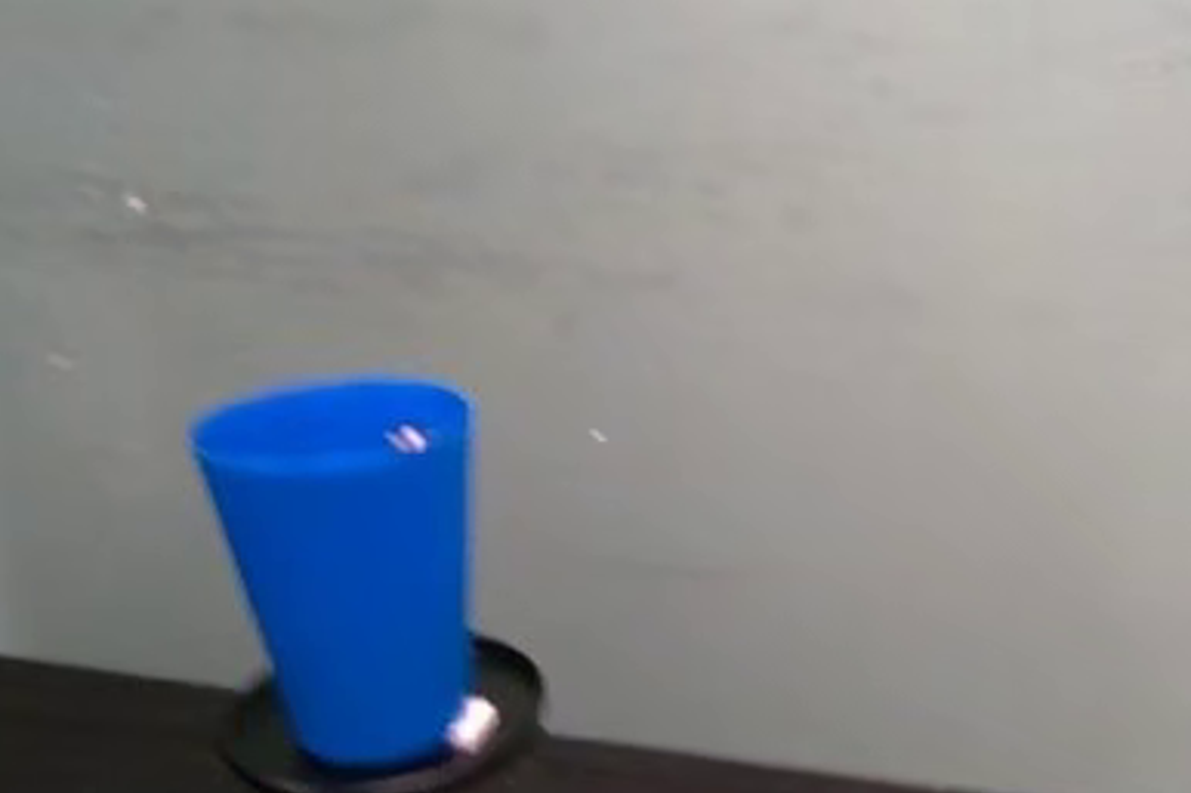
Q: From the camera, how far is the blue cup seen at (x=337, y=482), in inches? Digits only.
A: 10.1
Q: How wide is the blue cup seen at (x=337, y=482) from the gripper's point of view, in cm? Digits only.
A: 5.2
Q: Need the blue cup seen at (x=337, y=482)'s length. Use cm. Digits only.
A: 9.5
